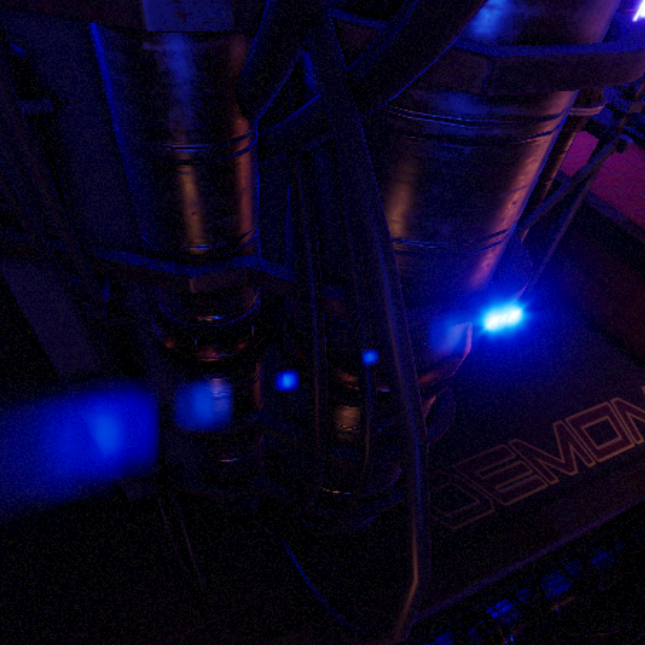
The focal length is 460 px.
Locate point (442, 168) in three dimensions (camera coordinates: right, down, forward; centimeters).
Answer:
(65, -81, 252)

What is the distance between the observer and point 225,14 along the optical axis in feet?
7.39

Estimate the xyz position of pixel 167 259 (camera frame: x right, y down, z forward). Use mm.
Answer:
(-1086, -421, 3300)

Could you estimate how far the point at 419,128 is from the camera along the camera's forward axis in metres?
2.40

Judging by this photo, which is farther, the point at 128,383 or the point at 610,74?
the point at 128,383

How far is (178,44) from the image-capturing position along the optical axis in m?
2.39

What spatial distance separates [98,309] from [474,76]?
2.38 meters

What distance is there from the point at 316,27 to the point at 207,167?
1134 millimetres

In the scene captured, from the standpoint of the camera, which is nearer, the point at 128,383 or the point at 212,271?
the point at 212,271

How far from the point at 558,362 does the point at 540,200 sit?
11.4 feet

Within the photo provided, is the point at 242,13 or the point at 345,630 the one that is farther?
the point at 345,630

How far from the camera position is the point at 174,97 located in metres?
2.54

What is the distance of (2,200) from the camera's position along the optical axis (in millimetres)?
3347

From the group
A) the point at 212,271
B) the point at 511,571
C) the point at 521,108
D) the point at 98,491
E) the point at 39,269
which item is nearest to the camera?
the point at 521,108

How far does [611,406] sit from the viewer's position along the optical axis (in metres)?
8.82

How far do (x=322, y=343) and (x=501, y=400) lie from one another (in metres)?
6.68

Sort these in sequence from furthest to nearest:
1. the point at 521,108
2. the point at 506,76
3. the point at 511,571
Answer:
the point at 511,571 > the point at 521,108 > the point at 506,76

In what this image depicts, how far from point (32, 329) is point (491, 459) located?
7.02 meters

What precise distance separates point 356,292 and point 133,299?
8.42 ft

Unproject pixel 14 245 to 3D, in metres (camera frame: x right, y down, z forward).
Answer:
(-2.10, -0.51, 3.26)

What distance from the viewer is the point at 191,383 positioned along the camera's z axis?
4.30 m

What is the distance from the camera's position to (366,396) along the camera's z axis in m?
3.00

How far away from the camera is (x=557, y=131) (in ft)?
9.11
